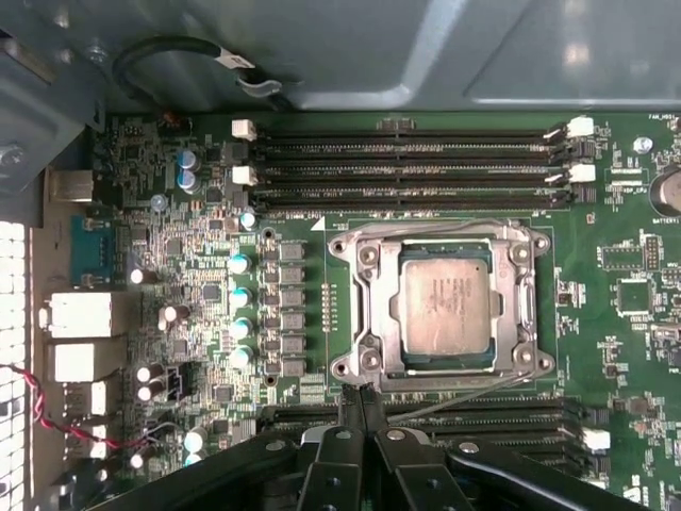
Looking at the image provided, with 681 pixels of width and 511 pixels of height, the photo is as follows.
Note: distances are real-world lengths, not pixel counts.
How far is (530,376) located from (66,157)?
22.6cm

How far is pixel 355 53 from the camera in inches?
6.28

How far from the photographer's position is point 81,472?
179 mm

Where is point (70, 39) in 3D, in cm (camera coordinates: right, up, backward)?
(-8.6, 7.2, -13.4)

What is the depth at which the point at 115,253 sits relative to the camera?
0.637 feet

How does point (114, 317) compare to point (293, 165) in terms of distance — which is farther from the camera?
point (293, 165)

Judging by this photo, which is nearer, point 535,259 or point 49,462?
point 49,462

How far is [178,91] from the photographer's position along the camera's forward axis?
177mm

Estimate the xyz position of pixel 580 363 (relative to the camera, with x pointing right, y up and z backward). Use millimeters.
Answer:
(115, -48, -198)

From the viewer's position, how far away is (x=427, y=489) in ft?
0.288

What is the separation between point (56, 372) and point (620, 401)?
248 mm

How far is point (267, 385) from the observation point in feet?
0.638

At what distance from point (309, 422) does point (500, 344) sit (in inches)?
3.68

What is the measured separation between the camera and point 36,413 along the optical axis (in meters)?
0.154

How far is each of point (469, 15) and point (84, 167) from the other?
0.551 ft

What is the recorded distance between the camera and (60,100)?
0.135m

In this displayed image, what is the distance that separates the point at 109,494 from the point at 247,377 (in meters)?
0.077

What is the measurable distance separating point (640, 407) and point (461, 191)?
13.4cm

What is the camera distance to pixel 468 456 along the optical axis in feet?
0.342

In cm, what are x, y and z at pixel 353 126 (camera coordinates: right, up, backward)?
(0.7, 6.5, -19.9)

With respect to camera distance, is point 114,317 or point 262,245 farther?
point 262,245
